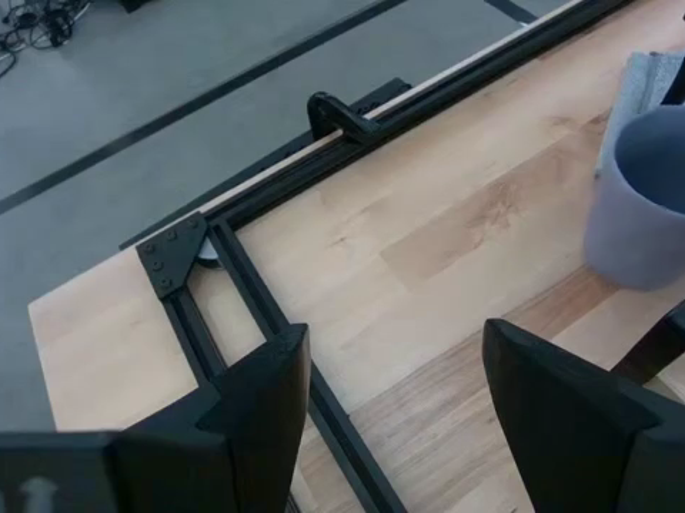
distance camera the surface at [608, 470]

roughly 0.061 m

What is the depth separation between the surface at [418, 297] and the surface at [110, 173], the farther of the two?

roughly 1.366 m

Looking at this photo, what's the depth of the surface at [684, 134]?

roughly 0.282 m

